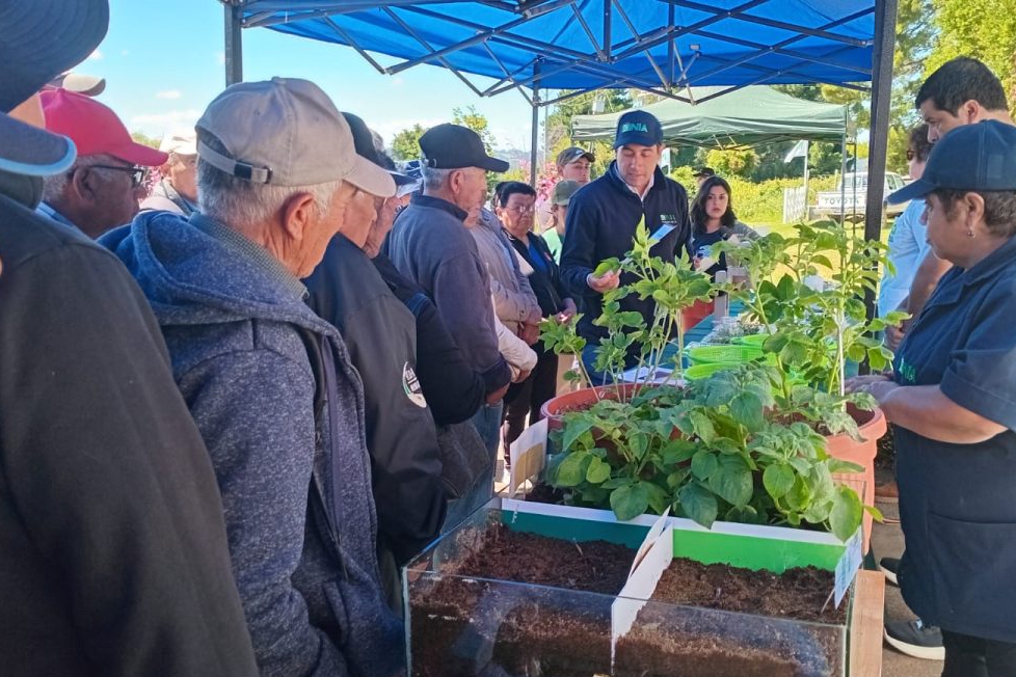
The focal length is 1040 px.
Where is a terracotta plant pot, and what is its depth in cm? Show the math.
Position in the image: (860, 456)
Edges: (860, 409), (863, 546)
Size in pixels = √((863 - 860)² + (546 - 409)²) = 137 px
Real size ≈ 21.6 cm
Depth = focal length · real size / size in pixels = 1040 · 21.6 / 137 = 164.0 cm
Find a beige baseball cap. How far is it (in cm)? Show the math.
Position in the image: (286, 138)
Edges: (203, 113), (389, 173)
Size in pixels = √((389 - 203)² + (173 - 113)²) = 195 px
Real size ≈ 24.9 cm
Depth = focal length · real size / size in pixels = 1040 · 24.9 / 195 = 132.8 cm
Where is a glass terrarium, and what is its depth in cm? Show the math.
Position in the image: (616, 618)
Edges: (407, 601), (848, 621)
Size in pixels = √((848 - 407)² + (621 - 601)²) = 441 px
Real size ≈ 52.6 cm
Depth = focal length · real size / size in pixels = 1040 · 52.6 / 441 = 124.0 cm
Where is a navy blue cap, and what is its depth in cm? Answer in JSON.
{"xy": [976, 162], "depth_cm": 169.4}
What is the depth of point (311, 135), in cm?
131.8
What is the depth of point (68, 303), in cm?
86.9
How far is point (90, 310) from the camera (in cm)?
87.6
